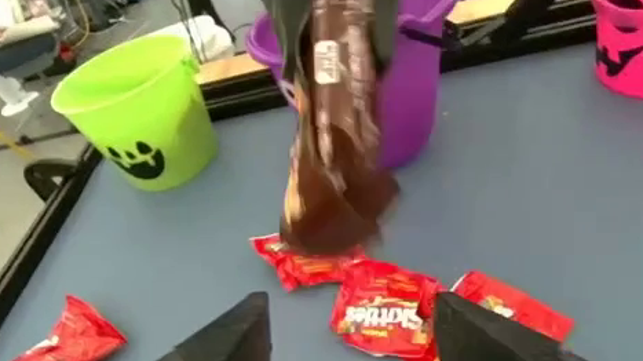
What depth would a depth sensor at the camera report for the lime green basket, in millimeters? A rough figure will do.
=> 404 millimetres
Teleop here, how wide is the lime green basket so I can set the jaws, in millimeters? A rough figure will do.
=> 169 millimetres
